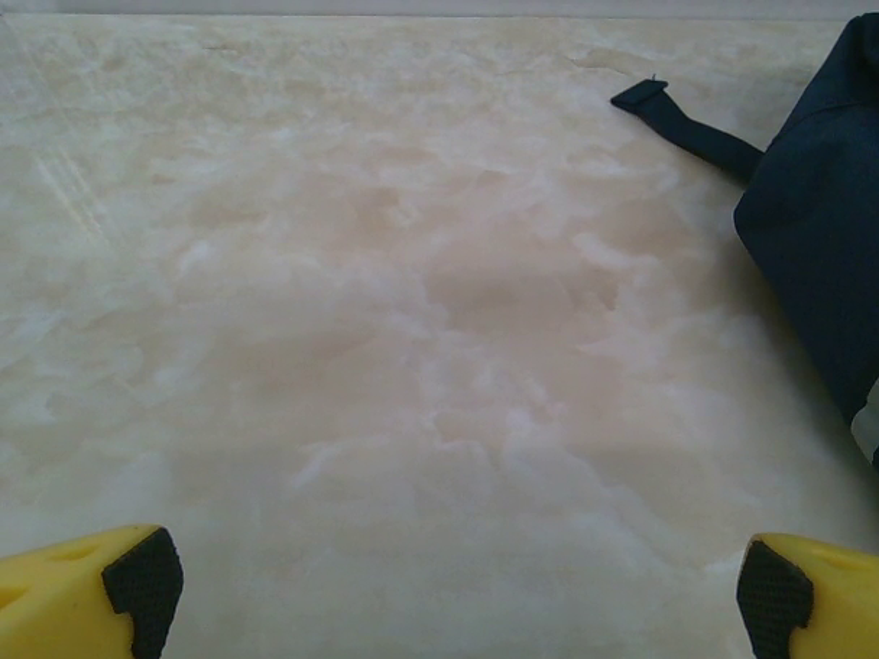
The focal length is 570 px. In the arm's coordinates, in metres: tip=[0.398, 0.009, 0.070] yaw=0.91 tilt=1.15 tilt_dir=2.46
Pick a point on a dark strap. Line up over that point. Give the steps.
Dark strap: pixel (694, 130)
Spot straight below the gripper: (447, 642)
Error right in the picture ≈ 0.115 m
Error up in the picture ≈ 0.221 m
Picture right, in the arm's axes = (cos(yaw), sin(yaw)) = (cos(0.91), sin(0.91)) = (0.614, 0.790)
Picture up, in the arm's axes = (-sin(yaw), cos(yaw)) = (-0.790, 0.614)
Move = error right × picture right + error up × picture up = 0.115 × (0.614, 0.790) + 0.221 × (-0.790, 0.614) = (-0.104, 0.227) m
Target = tip + move = (0.398, 0.009) + (-0.104, 0.227) = (0.294, 0.236) m
Distance to move = √((-0.104)² + 0.227²) = 0.250 m
Lined up before moving (within 0.02 m)? 0.250 ≥ 0.02, so no
